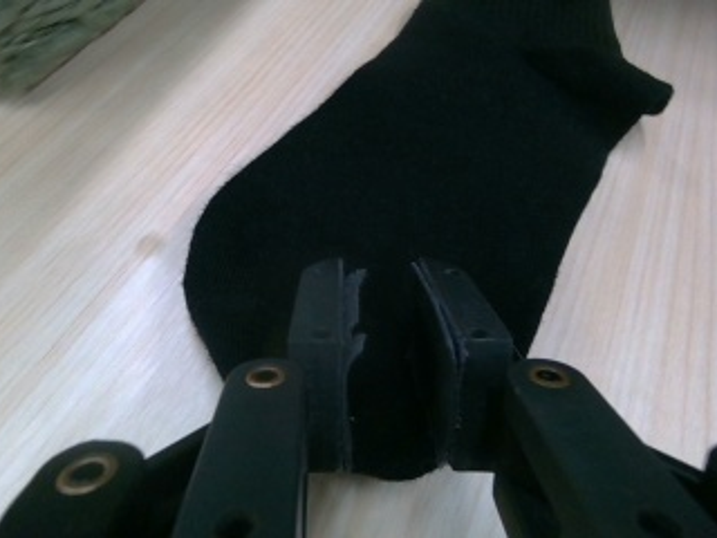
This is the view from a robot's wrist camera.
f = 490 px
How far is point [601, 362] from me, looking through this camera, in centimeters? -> Roughly 13 cm.
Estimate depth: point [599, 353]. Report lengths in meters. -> Around 0.13 m.
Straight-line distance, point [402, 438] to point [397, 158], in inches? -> Around 3 in.
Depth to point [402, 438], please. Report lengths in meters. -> Point [402, 438] sits about 0.09 m away.
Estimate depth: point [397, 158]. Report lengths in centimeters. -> Depth: 13 cm.
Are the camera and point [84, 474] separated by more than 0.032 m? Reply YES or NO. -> YES.
